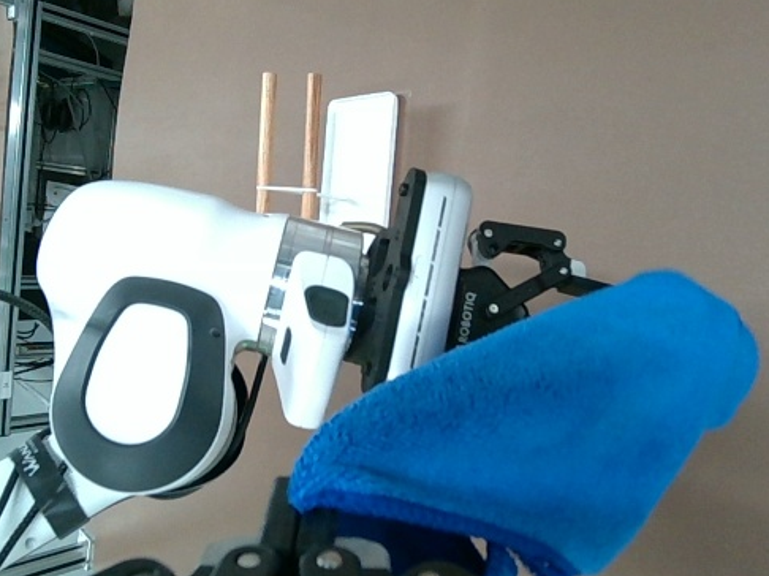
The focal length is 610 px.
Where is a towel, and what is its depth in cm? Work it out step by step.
Location: (537, 440)
Edge pixels: (482, 339), (596, 572)
Size in pixels = √((596 - 482)² + (572 - 339)²) = 259 px
Physical size ≈ 6.7 cm
Distance = focal length · physical size / size in pixels = 610 · 6.7 / 259 = 15.8 cm
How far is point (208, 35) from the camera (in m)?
0.953
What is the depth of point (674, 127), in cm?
50.0
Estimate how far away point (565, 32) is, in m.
0.563
